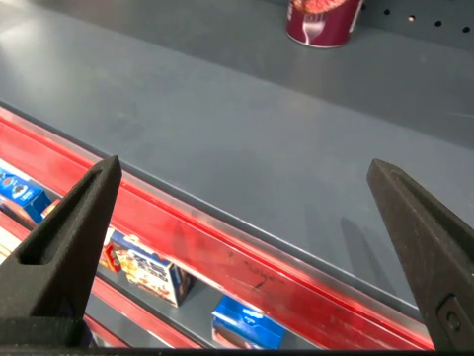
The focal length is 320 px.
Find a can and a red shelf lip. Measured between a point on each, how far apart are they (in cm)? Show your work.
Can: pixel (320, 19), depth ≈ 30.1 cm
Red shelf lip: pixel (318, 307), depth ≈ 15.9 cm
Difference in the image plane ≈ 21.8 cm
Depth difference = 30.1 - 15.9 = 14.2 cm
Distance = sqrt(difference in the image plane^2 + depth difference^2) = sqrt(21.8^2 + 14.2^2) = 26.0 cm
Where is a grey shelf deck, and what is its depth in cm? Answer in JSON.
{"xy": [250, 119], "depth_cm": 23.8}
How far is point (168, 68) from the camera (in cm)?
28.2
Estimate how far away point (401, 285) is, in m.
0.153
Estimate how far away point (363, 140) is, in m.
0.223
